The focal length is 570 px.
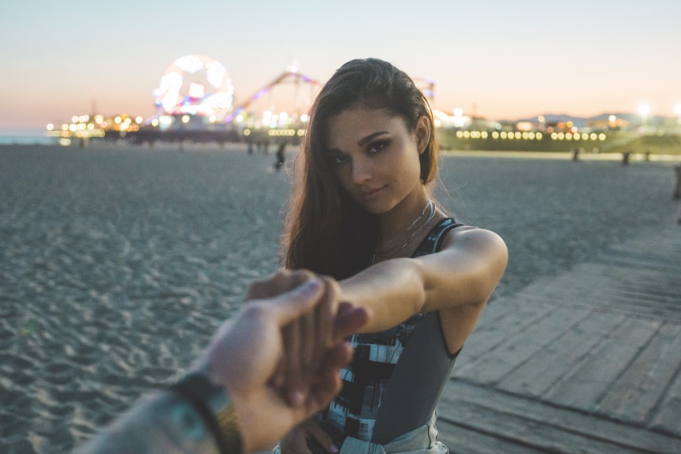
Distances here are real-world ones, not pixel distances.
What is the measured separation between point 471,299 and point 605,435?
8.68 ft

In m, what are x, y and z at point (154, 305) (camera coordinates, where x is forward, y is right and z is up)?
(6.56, -2.10, -0.88)

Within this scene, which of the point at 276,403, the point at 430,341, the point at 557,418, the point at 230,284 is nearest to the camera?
the point at 276,403

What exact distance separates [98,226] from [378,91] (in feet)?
37.1

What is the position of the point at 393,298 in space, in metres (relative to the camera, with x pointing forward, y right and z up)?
(1.01, 0.09, -0.13)

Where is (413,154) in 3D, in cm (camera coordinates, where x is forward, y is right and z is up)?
(155, 20, 20)

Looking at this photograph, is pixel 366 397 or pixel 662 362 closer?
pixel 366 397

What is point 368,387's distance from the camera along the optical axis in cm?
146

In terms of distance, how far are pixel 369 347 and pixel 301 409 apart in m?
0.72

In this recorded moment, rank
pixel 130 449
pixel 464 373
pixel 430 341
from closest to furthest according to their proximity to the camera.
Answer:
pixel 130 449 → pixel 430 341 → pixel 464 373

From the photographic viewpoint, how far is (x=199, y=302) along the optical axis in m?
6.67

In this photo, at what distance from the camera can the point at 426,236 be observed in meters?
1.52

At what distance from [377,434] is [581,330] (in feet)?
14.8

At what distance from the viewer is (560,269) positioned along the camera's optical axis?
27.2 ft

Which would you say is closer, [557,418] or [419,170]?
[419,170]

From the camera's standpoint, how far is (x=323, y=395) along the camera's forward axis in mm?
795

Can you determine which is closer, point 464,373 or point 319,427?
point 319,427

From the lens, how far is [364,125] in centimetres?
145

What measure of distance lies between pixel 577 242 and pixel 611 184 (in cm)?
1450

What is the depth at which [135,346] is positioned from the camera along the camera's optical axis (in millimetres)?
5270

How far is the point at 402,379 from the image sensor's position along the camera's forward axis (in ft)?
4.64

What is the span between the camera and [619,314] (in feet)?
19.2

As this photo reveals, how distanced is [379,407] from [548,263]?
7.93m
